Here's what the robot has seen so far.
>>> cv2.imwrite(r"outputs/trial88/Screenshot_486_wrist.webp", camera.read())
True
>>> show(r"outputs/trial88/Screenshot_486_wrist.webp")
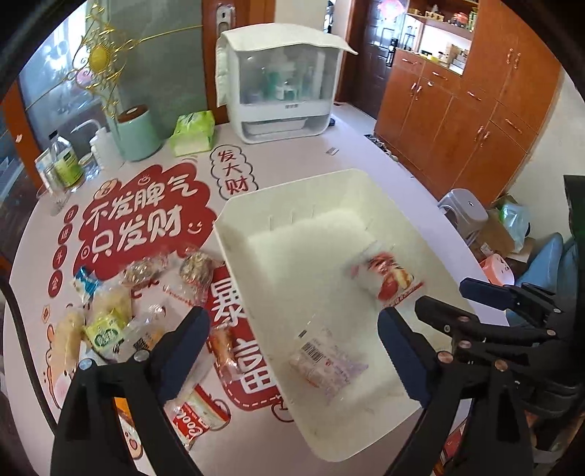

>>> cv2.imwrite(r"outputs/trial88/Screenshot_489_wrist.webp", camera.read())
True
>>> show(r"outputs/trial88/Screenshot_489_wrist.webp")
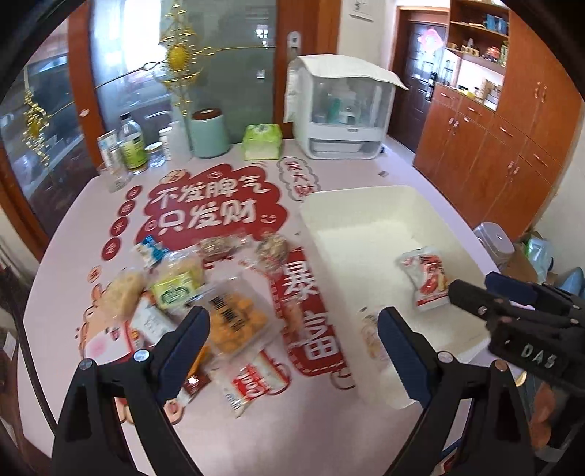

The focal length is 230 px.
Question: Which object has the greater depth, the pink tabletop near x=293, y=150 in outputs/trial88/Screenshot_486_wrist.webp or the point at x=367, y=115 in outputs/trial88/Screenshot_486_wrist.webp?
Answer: The point at x=367, y=115 in outputs/trial88/Screenshot_486_wrist.webp lies farther out.

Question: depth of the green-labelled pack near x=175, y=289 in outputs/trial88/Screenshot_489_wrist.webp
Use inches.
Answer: I'd say 10.5 inches.

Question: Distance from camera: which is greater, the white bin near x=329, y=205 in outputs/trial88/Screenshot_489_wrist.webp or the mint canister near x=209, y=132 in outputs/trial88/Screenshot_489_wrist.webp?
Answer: The mint canister is the more distant one.

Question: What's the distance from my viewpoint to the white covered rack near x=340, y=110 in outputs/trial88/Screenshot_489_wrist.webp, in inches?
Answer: The depth is 19.4 inches.

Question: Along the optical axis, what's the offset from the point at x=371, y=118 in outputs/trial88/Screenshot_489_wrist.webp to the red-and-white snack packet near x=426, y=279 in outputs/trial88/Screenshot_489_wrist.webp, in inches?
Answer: Something like -8.8 inches.

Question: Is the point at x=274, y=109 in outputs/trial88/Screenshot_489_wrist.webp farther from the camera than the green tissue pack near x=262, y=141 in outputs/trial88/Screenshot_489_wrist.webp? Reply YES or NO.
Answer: YES

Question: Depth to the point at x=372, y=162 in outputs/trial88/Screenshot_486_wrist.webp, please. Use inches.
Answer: Close to 19.4 inches.

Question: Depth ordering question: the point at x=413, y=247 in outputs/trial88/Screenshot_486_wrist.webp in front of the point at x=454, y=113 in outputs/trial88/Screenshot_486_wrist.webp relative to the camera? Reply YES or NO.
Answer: YES

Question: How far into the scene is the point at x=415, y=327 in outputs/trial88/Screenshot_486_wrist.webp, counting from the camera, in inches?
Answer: I'd say 10.6 inches.

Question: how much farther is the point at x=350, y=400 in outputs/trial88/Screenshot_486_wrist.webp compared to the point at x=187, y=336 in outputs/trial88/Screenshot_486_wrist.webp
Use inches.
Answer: Estimated 5.1 inches.

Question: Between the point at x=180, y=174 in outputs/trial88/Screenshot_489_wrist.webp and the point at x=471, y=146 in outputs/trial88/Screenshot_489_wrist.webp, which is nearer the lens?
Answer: The point at x=180, y=174 in outputs/trial88/Screenshot_489_wrist.webp, it seems.

